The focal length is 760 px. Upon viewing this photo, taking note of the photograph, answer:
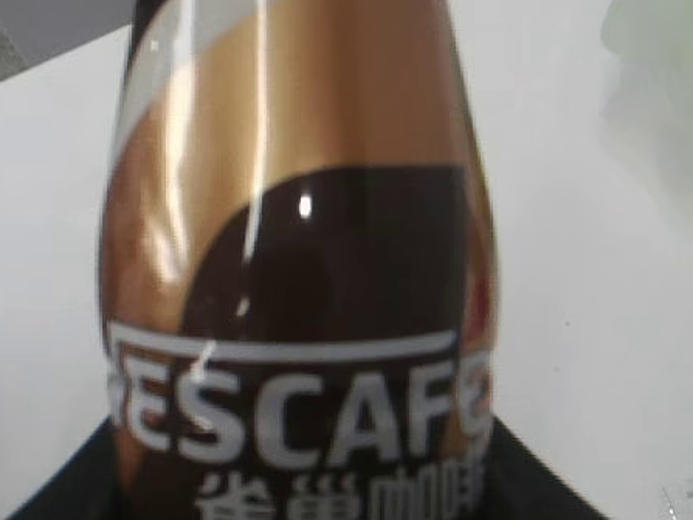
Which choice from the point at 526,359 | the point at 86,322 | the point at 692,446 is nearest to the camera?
the point at 692,446

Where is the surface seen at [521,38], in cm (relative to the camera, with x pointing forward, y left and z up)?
(47.7, -10.7, 13.7)

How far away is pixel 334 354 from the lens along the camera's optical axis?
8.1 cm

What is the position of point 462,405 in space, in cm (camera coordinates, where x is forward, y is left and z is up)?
(9.2, -1.4, -1.7)

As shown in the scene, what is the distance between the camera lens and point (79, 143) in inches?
20.98

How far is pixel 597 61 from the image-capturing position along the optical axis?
0.45 metres

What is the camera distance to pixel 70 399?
39.2 cm

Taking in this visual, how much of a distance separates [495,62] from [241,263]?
41.9cm

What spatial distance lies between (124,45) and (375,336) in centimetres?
57.5

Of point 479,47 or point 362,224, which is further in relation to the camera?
point 479,47

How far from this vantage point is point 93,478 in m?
0.09

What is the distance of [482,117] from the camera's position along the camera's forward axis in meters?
0.44

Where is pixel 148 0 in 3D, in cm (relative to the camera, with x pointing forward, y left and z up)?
(8.7, 2.3, 3.0)

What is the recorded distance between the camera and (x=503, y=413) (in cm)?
32.9

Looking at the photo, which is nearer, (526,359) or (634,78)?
(526,359)

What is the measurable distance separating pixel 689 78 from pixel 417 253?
37.9 cm

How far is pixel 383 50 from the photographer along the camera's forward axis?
0.272 ft

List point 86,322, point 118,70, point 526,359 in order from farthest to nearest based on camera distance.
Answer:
1. point 118,70
2. point 86,322
3. point 526,359

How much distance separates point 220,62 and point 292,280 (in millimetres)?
24

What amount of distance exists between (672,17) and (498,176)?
0.409ft

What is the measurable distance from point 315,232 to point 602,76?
400 millimetres

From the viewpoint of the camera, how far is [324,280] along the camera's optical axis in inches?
3.20
